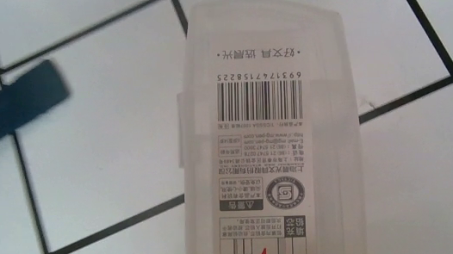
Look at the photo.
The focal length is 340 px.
<question>Estimate the actual length of the barcode at <242, 100>.</question>
<answer>about 19 mm</answer>
<question>How far off is the translucent plastic box at <271, 138> from the barcode at <242, 100>?</question>
<answer>about 11 mm</answer>
